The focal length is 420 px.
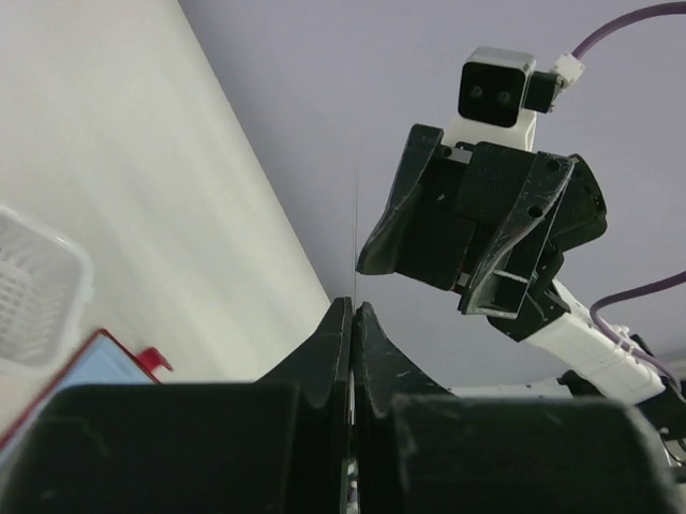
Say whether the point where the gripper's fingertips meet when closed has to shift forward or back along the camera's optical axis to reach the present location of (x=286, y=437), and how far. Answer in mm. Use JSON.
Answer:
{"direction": "back", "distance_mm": 115}

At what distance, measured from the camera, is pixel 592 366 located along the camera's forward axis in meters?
0.423

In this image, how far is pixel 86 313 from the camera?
0.344 meters

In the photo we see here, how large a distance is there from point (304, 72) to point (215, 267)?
39.3cm

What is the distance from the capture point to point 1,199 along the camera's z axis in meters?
0.316

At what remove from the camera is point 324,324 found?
115mm

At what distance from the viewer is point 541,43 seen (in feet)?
2.053

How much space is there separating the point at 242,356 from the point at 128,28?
17.48 inches

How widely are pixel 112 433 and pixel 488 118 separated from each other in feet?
0.981

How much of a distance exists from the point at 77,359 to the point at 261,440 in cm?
36.0

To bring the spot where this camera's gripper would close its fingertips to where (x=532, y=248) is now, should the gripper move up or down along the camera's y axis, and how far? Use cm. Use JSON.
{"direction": "up", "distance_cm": 2.4}

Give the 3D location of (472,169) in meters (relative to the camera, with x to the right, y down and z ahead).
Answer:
(0.081, -0.058, 0.274)

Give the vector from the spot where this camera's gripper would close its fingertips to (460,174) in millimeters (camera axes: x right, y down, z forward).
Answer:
(75, -76, 133)

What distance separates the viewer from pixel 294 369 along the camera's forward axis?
0.084 m

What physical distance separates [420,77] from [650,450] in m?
0.724

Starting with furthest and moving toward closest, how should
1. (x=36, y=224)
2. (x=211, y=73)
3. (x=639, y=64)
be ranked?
1. (x=211, y=73)
2. (x=639, y=64)
3. (x=36, y=224)

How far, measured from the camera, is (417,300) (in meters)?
0.831

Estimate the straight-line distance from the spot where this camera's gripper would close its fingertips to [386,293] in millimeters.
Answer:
697

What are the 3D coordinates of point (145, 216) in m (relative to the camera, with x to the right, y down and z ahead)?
(-0.217, -0.044, 0.444)

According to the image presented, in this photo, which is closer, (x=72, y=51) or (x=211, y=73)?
(x=72, y=51)

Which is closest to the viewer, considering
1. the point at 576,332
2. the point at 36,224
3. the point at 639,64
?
the point at 36,224

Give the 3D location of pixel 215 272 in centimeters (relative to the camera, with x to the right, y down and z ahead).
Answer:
(-16.4, 1.8, 51.8)

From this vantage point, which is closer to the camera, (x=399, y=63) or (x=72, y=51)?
(x=72, y=51)

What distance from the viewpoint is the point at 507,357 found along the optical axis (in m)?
0.840

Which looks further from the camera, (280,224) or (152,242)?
(280,224)

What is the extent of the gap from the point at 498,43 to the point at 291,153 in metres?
0.387

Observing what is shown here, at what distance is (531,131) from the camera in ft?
0.932
